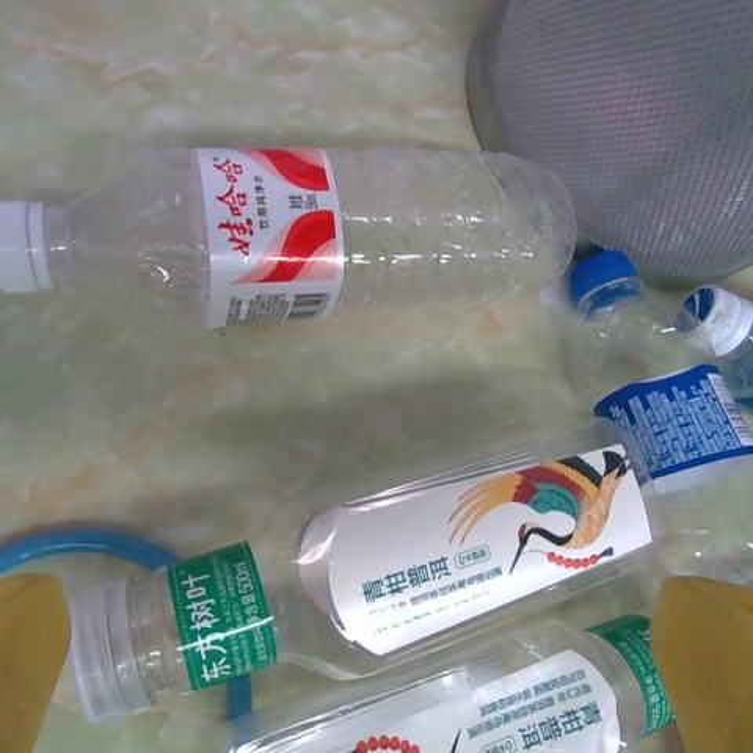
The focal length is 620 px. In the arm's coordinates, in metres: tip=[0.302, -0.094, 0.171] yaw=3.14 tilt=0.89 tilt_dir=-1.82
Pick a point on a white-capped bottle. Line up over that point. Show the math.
White-capped bottle: pixel (254, 234)
Where the gripper would land: (260, 580)
Gap right in the image ≈ -0.012 m
Gap up in the image ≈ 0.113 m
Image right, in the arm's axes = (cos(yaw), sin(yaw)) = (cos(3.14), sin(3.14)) = (-1.000, 0.002)
Image up, in the arm's axes = (-sin(yaw), cos(yaw)) = (-0.002, -1.000)
Move = gap right · image right + gap up · image up = -0.012 · (-1.000, 0.002) + 0.113 · (-0.002, -1.000) = (0.012, -0.113) m
Goal = tip + move = (0.302, -0.094) + (0.012, -0.113) = (0.314, -0.207) m
Distance to move = √(0.012² + (-0.113)²) = 0.114 m
Lined up before moving (within 0.02 m)? 0.114 ≥ 0.02, so no
